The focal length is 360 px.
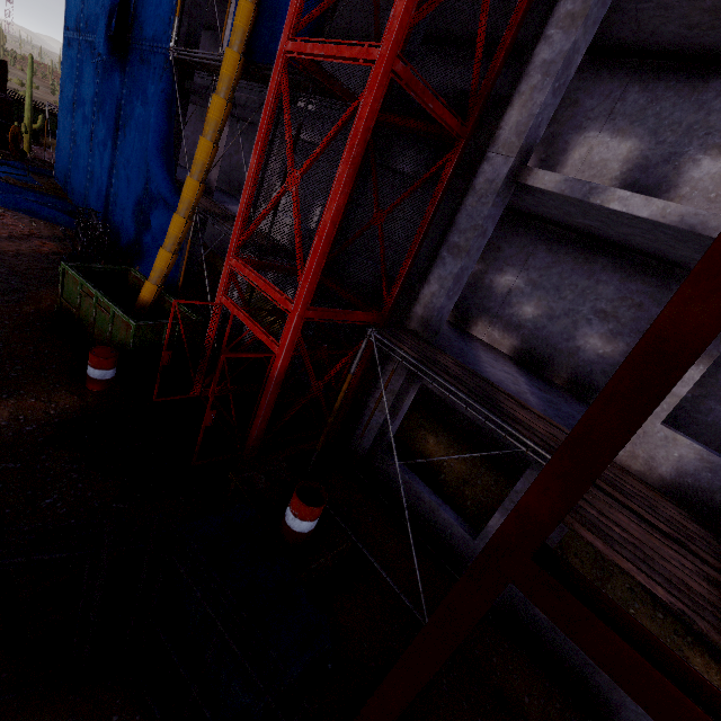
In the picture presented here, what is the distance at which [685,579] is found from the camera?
3498 millimetres

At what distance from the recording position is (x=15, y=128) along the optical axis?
23.1 metres

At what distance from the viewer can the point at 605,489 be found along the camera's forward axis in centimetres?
462

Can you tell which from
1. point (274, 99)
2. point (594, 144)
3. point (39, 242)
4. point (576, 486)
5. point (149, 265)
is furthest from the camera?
point (39, 242)

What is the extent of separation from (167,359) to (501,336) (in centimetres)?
917

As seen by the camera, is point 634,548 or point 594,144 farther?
point 594,144

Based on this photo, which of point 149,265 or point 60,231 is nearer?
point 149,265

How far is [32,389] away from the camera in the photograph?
773cm

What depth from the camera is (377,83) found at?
203 inches

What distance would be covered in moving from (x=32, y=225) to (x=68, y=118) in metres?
9.89

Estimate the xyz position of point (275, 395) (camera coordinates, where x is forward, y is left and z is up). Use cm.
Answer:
(727, 171, -72)

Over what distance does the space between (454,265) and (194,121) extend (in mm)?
24082

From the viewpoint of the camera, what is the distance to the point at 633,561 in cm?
344

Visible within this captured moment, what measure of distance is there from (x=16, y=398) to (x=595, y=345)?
530 inches

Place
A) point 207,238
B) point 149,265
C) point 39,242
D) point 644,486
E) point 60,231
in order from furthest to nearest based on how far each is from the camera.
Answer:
point 207,238 > point 60,231 > point 39,242 > point 149,265 > point 644,486

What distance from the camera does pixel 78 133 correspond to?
19.3 m

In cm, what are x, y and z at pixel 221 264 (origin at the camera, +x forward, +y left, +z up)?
(2084, 804, 557)

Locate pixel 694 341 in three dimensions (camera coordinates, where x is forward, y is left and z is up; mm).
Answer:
(2344, -2172, 121)

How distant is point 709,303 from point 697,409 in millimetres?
8245

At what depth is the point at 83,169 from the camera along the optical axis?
61.9 ft

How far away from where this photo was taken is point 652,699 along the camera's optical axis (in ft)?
8.38

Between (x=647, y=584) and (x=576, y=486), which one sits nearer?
(x=576, y=486)

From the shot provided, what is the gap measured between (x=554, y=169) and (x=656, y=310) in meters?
4.60
